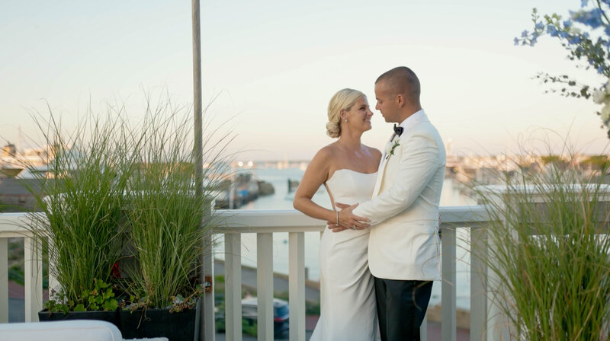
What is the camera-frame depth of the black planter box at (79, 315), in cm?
244.9
